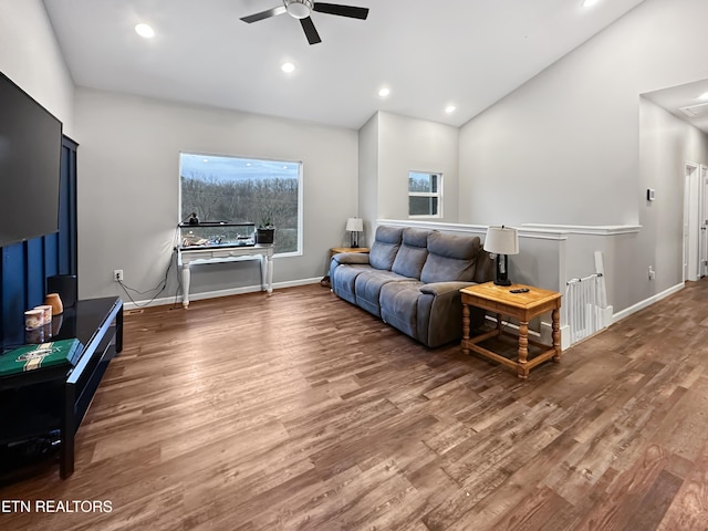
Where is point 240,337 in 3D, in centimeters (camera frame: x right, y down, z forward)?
(-116, 74, 335)

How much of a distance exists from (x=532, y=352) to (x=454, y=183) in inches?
173

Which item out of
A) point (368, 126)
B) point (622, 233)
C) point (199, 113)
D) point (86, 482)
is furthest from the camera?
point (368, 126)

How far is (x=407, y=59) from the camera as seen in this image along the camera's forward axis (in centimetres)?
427

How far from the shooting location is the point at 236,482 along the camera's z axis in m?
1.56

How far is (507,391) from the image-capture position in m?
2.34

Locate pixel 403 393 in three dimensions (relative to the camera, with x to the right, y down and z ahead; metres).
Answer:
(0.35, 0.90, 2.32)

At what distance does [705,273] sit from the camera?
6.11m

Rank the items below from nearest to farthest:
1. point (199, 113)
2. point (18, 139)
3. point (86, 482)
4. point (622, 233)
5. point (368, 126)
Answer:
point (86, 482)
point (18, 139)
point (622, 233)
point (199, 113)
point (368, 126)

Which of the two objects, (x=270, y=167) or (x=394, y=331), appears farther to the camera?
(x=270, y=167)

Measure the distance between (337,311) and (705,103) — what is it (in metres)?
5.35

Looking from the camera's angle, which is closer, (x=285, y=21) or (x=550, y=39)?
(x=285, y=21)

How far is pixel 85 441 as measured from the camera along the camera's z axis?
182 cm

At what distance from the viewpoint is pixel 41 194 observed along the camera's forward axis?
86.0 inches

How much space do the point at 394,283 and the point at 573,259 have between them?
2144mm

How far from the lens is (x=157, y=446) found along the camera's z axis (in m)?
1.80

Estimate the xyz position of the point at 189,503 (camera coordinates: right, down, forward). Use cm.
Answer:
(-72, 105, 144)

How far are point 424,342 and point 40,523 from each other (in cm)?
260

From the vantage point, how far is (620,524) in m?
1.33

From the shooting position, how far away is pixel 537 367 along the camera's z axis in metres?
2.68

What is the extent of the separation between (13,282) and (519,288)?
12.7 ft

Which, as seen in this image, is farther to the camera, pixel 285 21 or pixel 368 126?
pixel 368 126

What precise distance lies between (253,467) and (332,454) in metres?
0.40
